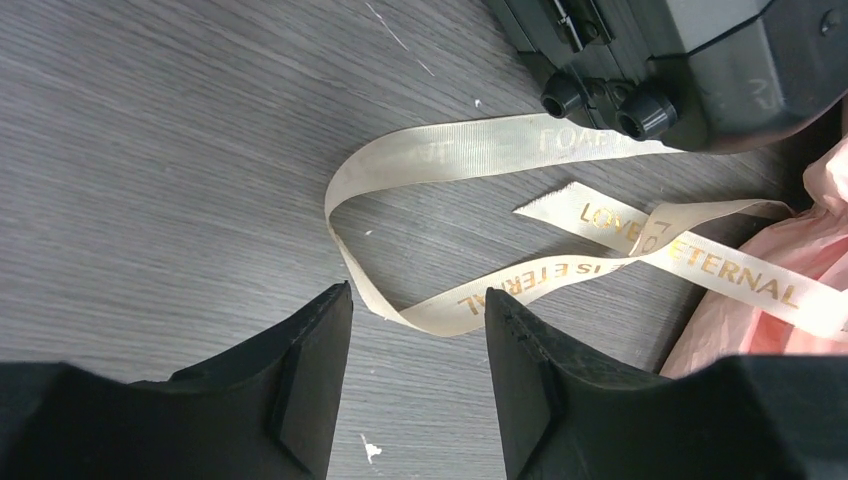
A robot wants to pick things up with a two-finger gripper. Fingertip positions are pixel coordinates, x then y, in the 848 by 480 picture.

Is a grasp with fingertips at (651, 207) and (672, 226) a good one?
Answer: No

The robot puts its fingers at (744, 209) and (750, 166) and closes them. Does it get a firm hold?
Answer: No

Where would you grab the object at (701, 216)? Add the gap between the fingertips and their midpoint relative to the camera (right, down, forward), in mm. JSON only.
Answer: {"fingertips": [[656, 242], [660, 195]], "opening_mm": 29, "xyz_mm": [133, -12, 243]}

